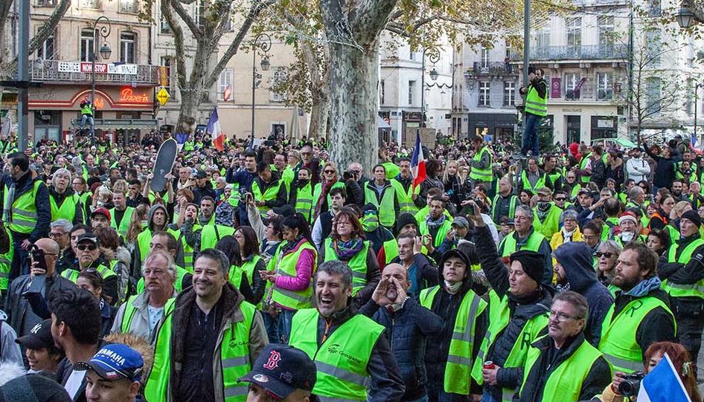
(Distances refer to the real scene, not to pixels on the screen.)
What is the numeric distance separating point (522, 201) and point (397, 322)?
8.24 metres

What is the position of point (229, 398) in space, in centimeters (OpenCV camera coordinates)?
(-71, 114, 609)

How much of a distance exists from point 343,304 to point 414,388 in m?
1.04

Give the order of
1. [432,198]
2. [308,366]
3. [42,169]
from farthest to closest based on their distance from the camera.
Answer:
[42,169] → [432,198] → [308,366]

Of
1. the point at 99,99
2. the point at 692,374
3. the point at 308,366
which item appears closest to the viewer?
the point at 308,366

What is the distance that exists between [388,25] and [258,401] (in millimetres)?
31359

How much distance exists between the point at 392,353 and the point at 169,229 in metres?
5.65

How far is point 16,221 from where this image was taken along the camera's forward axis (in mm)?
11924

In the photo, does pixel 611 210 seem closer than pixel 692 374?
No

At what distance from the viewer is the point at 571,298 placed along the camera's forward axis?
593cm

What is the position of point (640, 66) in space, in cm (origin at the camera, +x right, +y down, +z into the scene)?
(1102, -515, 3922)

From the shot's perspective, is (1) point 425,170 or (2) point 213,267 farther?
(1) point 425,170

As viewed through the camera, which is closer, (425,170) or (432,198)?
(432,198)

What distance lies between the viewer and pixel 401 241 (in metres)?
9.58

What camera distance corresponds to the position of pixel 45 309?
304 inches

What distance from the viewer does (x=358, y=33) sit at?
14.9 meters

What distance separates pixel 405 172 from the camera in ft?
64.7

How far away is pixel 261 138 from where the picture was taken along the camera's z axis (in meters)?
60.6

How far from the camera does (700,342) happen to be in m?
10.0

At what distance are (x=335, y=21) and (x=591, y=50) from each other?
159ft

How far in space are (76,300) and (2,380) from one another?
828 millimetres

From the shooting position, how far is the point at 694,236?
10.2 m

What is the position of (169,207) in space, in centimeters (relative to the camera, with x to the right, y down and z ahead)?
(-255, 9, 1442)
